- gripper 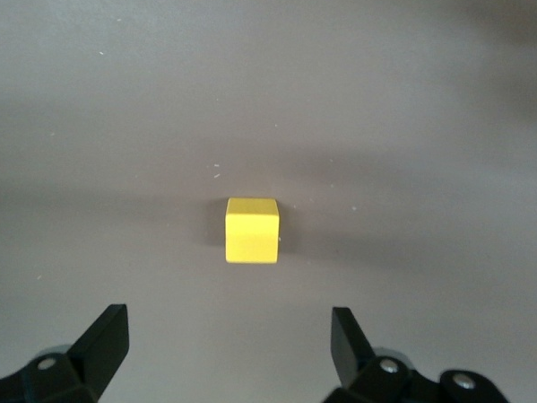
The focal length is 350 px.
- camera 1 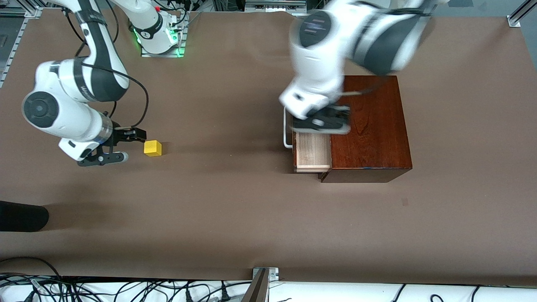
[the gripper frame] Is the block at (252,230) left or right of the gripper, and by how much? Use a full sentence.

To line the gripper up with the block at (252,230), it needs to move 0.009 meters to the right.

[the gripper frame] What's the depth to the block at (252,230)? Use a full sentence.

Looking through the camera, the block at (252,230) is about 0.322 meters away.

